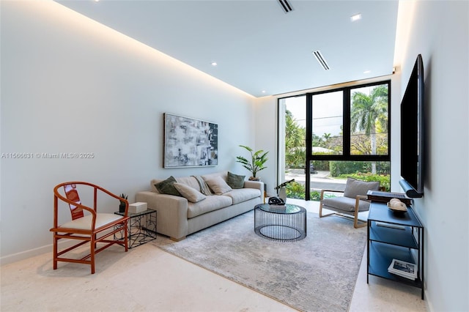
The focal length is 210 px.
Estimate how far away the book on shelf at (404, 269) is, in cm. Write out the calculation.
Endpoints: (388, 267), (417, 276)
Actual span ≈ 27.5 cm
Apparent span = √((417 - 388)² + (276 - 267)²) = 30 px
Depth = focal length · actual span / apparent span = 210 · 27.5 / 30 = 192.5 cm
